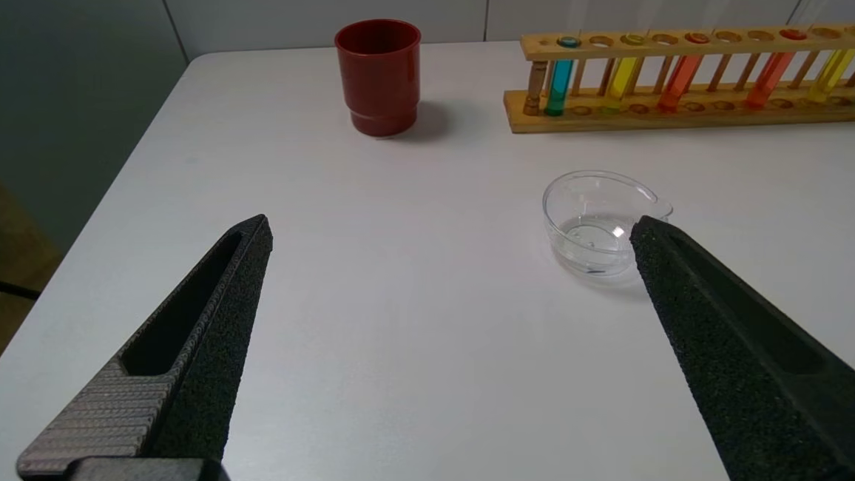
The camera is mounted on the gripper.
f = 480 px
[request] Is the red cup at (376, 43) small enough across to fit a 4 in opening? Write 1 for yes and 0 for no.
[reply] 1
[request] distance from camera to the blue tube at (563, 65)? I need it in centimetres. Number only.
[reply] 45.1
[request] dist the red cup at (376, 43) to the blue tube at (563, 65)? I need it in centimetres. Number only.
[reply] 18.8
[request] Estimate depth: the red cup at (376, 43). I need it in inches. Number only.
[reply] 19.2
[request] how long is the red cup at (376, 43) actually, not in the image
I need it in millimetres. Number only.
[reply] 116
